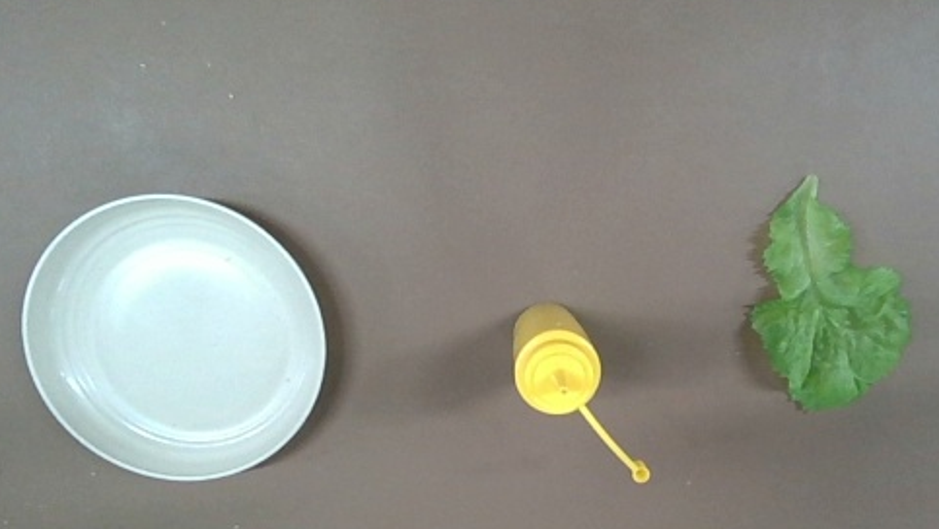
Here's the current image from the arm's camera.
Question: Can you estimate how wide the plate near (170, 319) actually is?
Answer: 200 mm.

